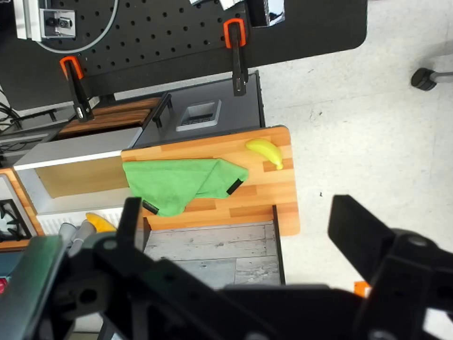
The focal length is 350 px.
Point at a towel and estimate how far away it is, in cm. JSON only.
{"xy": [174, 181], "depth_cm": 82.2}
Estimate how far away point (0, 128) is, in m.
1.59
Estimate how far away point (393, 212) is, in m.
1.43
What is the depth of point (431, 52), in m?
1.12
